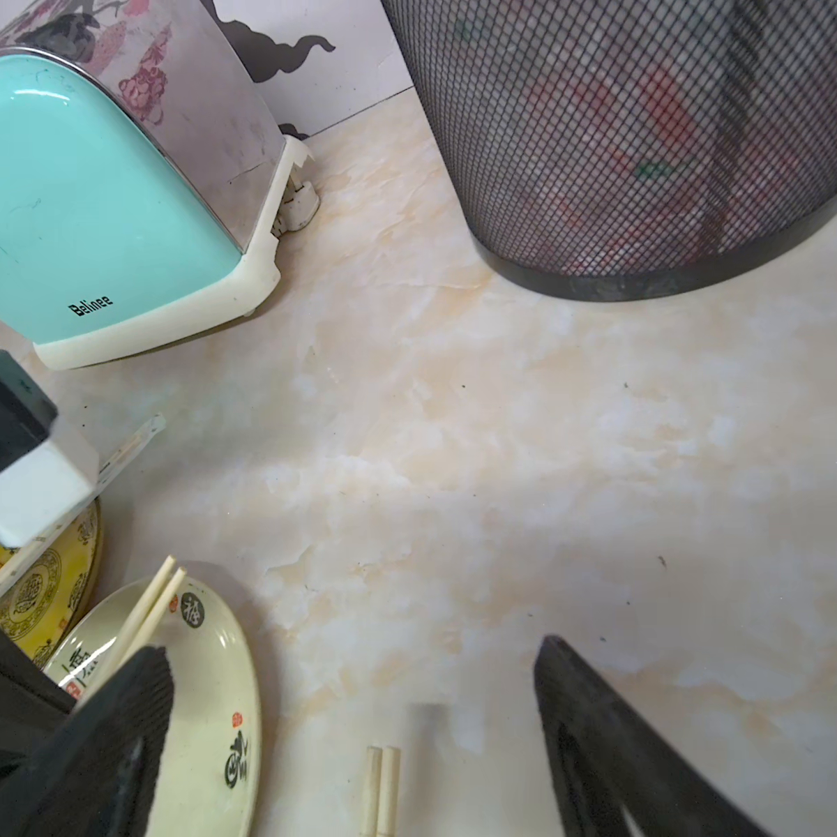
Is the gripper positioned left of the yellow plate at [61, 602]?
no
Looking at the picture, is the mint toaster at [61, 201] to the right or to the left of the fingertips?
left
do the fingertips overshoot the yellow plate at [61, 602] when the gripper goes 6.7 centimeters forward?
no
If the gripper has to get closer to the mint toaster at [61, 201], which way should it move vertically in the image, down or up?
up
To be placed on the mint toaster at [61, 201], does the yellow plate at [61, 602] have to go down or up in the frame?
up
